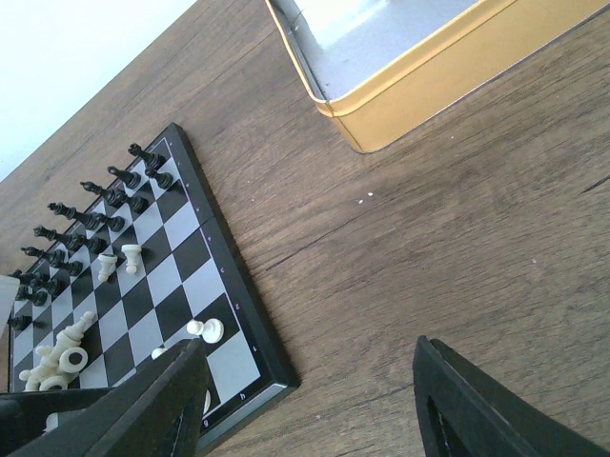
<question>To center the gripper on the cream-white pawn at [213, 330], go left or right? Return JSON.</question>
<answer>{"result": "left"}</answer>
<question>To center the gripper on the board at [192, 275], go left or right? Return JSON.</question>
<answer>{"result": "left"}</answer>
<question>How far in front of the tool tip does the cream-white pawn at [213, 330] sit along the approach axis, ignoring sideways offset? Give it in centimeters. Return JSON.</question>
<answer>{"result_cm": 11.8}</answer>
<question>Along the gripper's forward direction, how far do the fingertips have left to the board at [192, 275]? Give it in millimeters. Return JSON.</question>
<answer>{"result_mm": 166}</answer>
